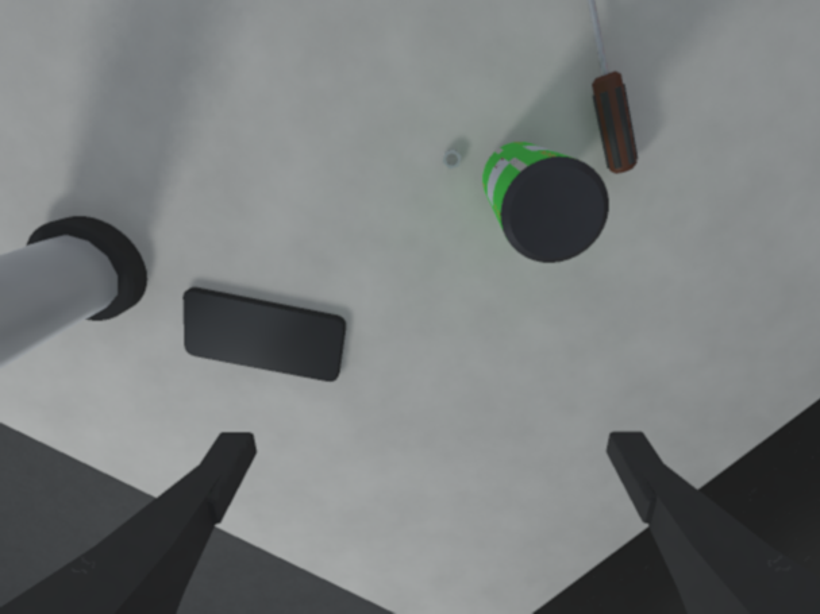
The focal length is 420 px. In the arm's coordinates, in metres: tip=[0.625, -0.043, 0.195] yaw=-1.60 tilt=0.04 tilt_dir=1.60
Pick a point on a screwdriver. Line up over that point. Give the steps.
Screwdriver: at (611, 100)
Where the gripper would land: (443, 223)
Gap right in the picture ≈ 0.114 m
Gap up in the picture ≈ 0.091 m
Picture right, in the arm's axes = (cos(yaw), sin(yaw)) = (cos(-1.60), sin(-1.60)) = (-0.029, -1.000)
Picture up, in the arm's axes = (-sin(yaw), cos(yaw)) = (1.000, -0.029)
Move = gap right × picture right + gap up × picture up = 0.114 × (-0.029, -1.000) + 0.091 × (1.000, -0.029) = (0.088, -0.117) m
New position = tip + move = (0.625, -0.043) + (0.088, -0.117) = (0.713, -0.160) m
Distance to move = √(0.088² + (-0.117)²) = 0.146 m
Lined up already (within 0.02 m)? 0.146 ≥ 0.02, so no
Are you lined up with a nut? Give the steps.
Nut: at (454, 165)
Where the gripper would land: (443, 223)
Gap right in the picture ≈ 0.009 m
Gap up in the picture ≈ 0.046 m
Picture right, in the arm's axes = (cos(yaw), sin(yaw)) = (cos(-1.60), sin(-1.60)) = (-0.029, -1.000)
Picture up, in the arm's axes = (-sin(yaw), cos(yaw)) = (1.000, -0.029)
Move = gap right × picture right + gap up × picture up = 0.009 × (-0.029, -1.000) + 0.046 × (1.000, -0.029) = (0.046, -0.010) m
New position = tip + move = (0.625, -0.043) + (0.046, -0.010) = (0.671, -0.053) m
Distance to move = √(0.046² + (-0.010)²) = 0.047 m
Lined up (within 0.02 m)? 0.047 ≥ 0.02, so no
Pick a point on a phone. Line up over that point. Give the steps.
Phone: at (262, 333)
Where the gripper would land: (443, 223)
Gap right in the picture ≈ -0.161 m
Gap up in the picture ≈ -0.101 m
Picture right, in the arm's axes = (cos(yaw), sin(yaw)) = (cos(-1.60), sin(-1.60)) = (-0.029, -1.000)
Picture up, in the arm's axes = (-sin(yaw), cos(yaw)) = (1.000, -0.029)
Move = gap right × picture right + gap up × picture up = -0.161 × (-0.029, -1.000) + (-0.101) × (1.000, -0.029) = (-0.096, 0.164) m
New position = tip + move = (0.625, -0.043) + (-0.096, 0.164) = (0.529, 0.121) m
Distance to move = √((-0.096)² + 0.164²) = 0.190 m
Lined up already (within 0.02 m)? 0.190 ≥ 0.02, so no
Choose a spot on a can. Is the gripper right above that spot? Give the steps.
Can: at (545, 201)
Where the gripper would land: (443, 223)
Gap right in the picture ≈ 0.051 m
Gap up in the picture ≈ 0.044 m
Picture right, in the arm's axes = (cos(yaw), sin(yaw)) = (cos(-1.60), sin(-1.60)) = (-0.029, -1.000)
Picture up, in the arm's axes = (-sin(yaw), cos(yaw)) = (1.000, -0.029)
Move = gap right × picture right + gap up × picture up = 0.051 × (-0.029, -1.000) + 0.044 × (1.000, -0.029) = (0.043, -0.052) m
New position = tip + move = (0.625, -0.043) + (0.043, -0.052) = (0.668, -0.095) m
Distance to move = √(0.043² + (-0.052)²) = 0.067 m
Lined up (within 0.02 m)? 0.067 ≥ 0.02, so no
